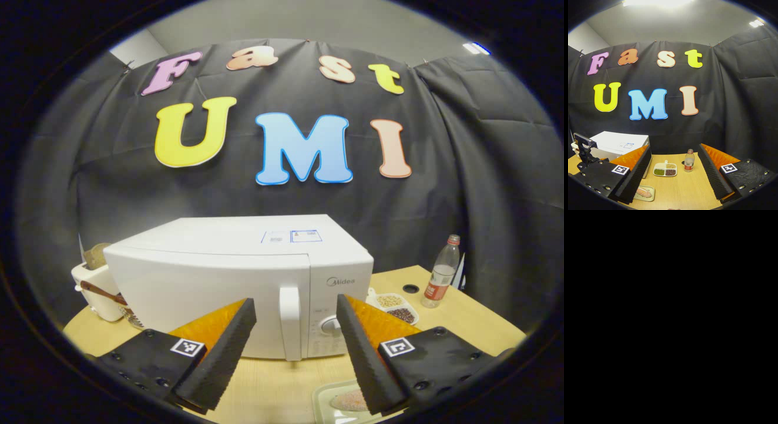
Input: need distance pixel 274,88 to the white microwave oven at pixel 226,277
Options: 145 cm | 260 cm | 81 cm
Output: 81 cm
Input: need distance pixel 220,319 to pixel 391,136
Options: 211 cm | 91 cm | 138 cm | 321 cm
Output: 91 cm
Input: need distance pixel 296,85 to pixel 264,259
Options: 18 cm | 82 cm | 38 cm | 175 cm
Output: 82 cm
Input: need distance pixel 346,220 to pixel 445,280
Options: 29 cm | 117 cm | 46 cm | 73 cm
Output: 46 cm
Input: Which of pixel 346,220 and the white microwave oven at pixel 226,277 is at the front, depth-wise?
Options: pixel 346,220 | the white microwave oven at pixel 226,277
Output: the white microwave oven at pixel 226,277
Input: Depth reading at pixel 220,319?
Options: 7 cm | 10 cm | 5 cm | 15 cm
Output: 10 cm
